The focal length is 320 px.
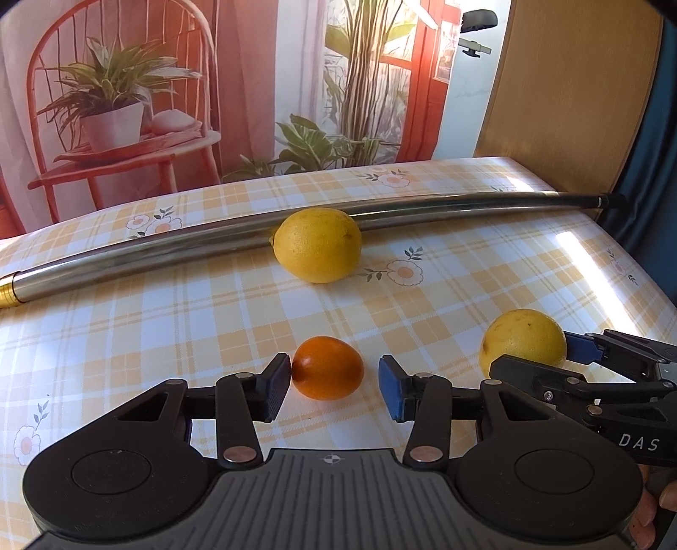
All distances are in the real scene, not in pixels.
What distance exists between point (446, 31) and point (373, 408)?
721 millimetres

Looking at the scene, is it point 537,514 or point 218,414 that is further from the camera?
point 218,414

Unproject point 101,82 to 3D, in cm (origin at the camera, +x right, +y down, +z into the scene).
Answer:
(-42.5, -37.6, 37.2)

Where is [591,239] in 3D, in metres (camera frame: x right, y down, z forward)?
(0.366, -0.066, 0.333)

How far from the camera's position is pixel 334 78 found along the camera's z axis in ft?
1.737

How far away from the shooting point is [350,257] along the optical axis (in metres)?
0.216

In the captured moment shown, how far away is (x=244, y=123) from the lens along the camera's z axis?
1.833ft

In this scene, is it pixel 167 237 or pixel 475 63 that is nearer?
pixel 167 237

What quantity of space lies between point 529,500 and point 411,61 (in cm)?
71.6

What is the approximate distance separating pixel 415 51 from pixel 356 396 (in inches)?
26.27

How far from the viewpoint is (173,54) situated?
1.310ft

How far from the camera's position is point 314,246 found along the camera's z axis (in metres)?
0.206

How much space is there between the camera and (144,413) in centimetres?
7.6

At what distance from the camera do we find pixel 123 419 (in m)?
0.068

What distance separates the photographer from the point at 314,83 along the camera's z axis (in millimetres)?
529

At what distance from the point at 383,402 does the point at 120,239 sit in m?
0.278

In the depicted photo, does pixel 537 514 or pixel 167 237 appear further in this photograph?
pixel 167 237
